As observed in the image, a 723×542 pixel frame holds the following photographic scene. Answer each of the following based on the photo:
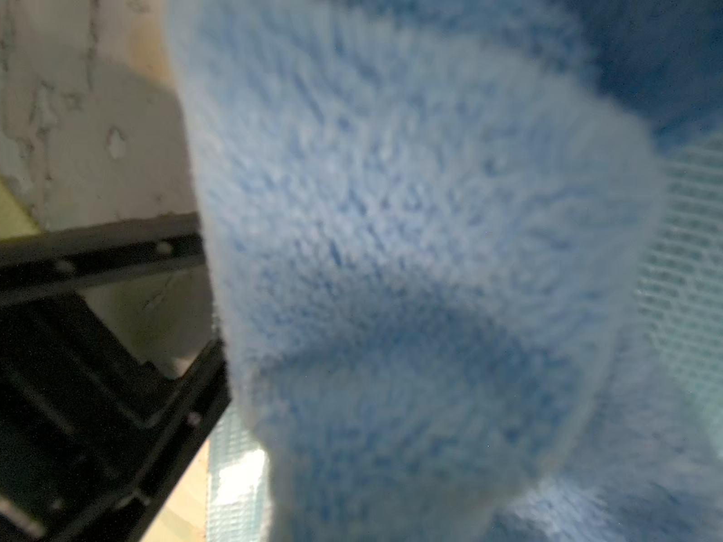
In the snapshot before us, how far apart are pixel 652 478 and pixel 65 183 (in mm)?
184

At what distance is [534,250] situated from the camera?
0.252 feet

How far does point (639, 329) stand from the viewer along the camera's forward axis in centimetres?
8.0

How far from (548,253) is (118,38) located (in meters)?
0.121

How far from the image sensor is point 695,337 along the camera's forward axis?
80 mm

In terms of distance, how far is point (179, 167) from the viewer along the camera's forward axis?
85mm

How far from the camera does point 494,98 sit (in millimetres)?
71

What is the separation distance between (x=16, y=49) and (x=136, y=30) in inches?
1.64

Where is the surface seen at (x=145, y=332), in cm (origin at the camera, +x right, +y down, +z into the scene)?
(-8.1, 2.2, 11.0)

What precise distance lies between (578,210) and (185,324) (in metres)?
0.123

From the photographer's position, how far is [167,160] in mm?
85

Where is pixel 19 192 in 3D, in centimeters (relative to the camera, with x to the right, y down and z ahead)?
(-11.7, -2.5, 9.8)

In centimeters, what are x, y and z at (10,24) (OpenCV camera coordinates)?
(-9.7, -6.3, 8.0)

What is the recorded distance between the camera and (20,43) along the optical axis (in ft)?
0.268

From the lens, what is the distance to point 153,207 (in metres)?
0.091

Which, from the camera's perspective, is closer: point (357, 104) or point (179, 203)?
point (357, 104)

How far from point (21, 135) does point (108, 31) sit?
4.8cm

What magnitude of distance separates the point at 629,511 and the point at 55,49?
0.190 m

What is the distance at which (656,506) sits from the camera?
0.255 ft
